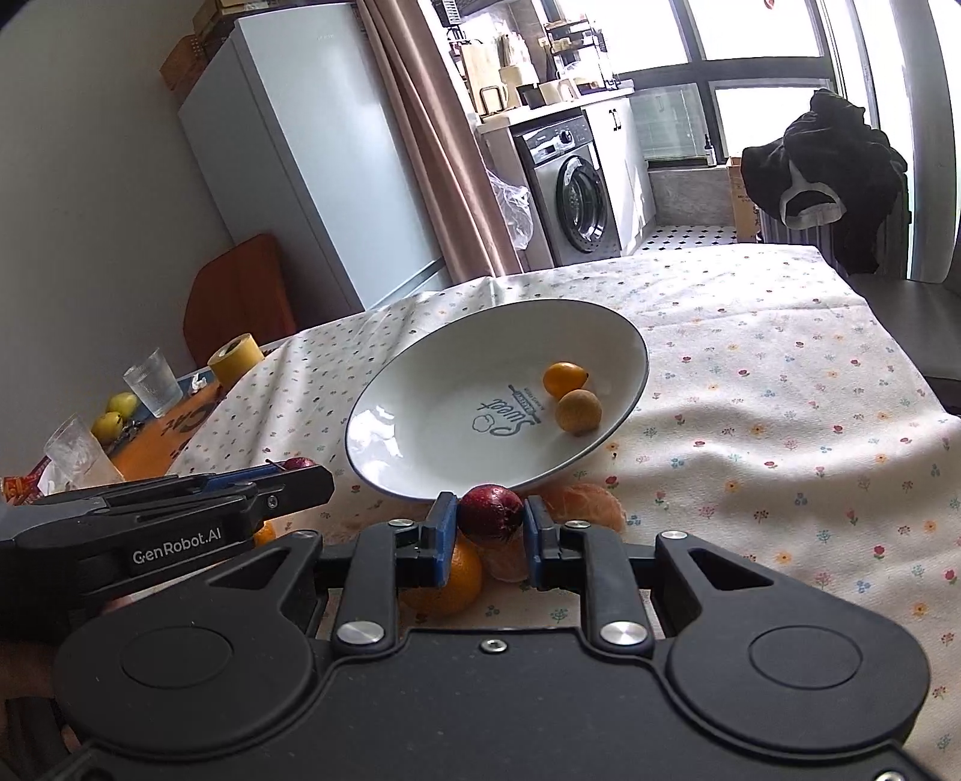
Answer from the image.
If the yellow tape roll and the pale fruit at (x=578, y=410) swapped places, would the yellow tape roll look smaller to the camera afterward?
No.
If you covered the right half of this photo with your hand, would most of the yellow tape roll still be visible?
Yes.
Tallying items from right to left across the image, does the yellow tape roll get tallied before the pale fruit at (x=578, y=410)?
No.
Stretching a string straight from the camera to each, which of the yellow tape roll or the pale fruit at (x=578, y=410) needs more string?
The yellow tape roll.
